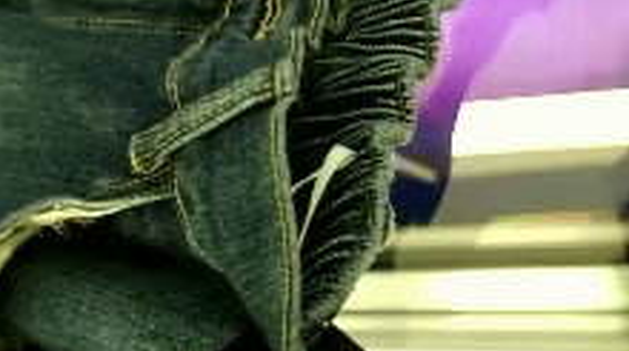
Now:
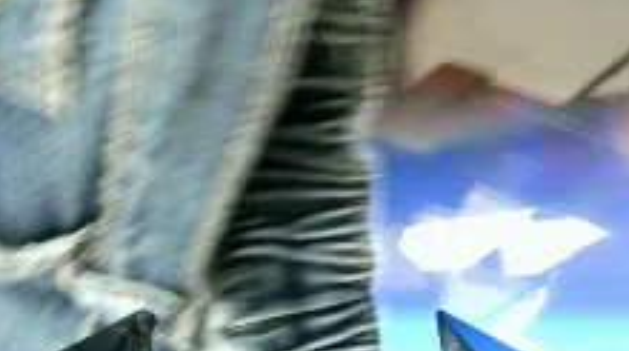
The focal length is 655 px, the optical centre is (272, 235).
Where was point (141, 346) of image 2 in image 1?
on the gripper
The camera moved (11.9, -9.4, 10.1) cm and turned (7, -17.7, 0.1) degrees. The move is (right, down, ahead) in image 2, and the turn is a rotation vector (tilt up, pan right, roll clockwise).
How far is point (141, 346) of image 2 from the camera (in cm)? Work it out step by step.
Match in image 1: it moves with the camera, so can't triangulate
Depth ≈ 16.1 cm
